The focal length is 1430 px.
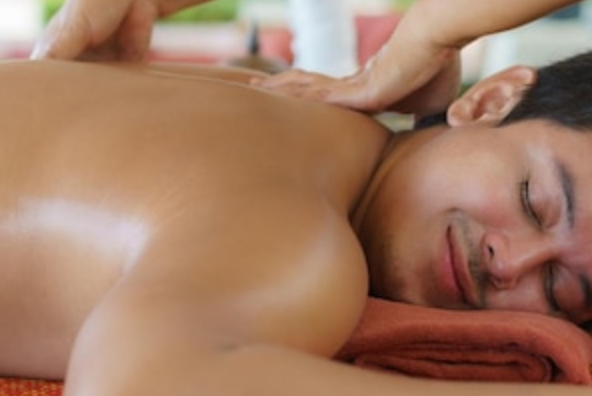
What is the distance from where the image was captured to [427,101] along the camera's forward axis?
1.96 metres

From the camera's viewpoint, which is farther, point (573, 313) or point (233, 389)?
point (573, 313)

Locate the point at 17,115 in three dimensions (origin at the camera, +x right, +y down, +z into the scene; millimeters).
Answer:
(-321, -95, 1655)

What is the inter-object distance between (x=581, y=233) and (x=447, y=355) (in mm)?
230

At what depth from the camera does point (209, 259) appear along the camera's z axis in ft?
4.31

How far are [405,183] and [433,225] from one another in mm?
83

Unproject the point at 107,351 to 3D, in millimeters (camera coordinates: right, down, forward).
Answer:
(-160, 129, 1210)

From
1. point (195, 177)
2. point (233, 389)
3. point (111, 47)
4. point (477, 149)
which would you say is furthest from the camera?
point (111, 47)

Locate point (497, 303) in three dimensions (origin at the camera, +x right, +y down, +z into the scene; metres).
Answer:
(0.24, 0.12, 1.69)

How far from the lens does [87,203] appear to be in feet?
5.00

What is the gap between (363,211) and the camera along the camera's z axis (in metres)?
1.79

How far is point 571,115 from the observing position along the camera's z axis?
179 cm

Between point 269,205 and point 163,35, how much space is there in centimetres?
606

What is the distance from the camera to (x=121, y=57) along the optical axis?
212 centimetres

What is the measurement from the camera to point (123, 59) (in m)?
2.13

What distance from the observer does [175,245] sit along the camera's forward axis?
1356mm

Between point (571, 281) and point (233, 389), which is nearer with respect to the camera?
point (233, 389)

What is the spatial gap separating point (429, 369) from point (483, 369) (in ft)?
0.21

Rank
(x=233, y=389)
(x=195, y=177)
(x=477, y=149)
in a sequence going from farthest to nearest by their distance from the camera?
(x=477, y=149) → (x=195, y=177) → (x=233, y=389)

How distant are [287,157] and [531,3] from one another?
0.36 metres

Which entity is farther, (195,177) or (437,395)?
(195,177)

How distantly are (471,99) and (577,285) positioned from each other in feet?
1.11

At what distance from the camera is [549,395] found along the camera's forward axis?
4.30 feet
